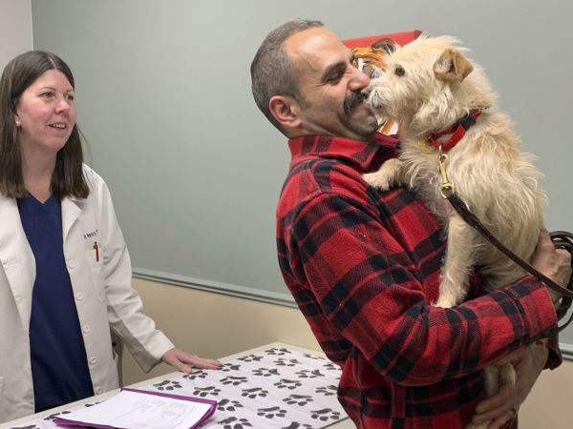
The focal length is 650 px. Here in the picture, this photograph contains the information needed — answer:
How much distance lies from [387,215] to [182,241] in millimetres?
1723

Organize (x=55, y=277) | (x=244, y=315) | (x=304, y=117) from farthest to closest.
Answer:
(x=244, y=315), (x=55, y=277), (x=304, y=117)

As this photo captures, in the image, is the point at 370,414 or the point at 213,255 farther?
the point at 213,255

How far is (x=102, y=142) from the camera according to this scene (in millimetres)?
3115

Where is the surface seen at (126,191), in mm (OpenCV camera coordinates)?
(-743, -109, 3001)

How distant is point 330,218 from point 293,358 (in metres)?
1.23

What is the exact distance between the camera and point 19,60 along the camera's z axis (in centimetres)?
201

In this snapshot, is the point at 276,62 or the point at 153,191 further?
the point at 153,191

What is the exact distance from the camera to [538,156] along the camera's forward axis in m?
1.77

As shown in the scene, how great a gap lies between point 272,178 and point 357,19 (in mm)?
626

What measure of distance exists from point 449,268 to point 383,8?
113 cm

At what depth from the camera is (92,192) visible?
7.23 feet

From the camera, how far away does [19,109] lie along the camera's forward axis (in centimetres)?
199

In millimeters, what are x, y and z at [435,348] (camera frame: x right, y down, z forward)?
(229, 208, 1024)

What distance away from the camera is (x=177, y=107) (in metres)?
2.73

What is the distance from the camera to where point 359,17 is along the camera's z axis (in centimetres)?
212

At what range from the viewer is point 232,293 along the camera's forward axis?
2.56m

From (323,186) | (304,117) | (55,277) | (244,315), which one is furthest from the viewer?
(244,315)

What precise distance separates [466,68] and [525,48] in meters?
0.63

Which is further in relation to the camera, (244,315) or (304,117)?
(244,315)

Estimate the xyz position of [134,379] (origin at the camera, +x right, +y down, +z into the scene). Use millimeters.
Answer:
(-723, 786, 3067)

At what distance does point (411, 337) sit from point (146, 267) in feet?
6.95

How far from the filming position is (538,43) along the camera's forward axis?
1746 millimetres
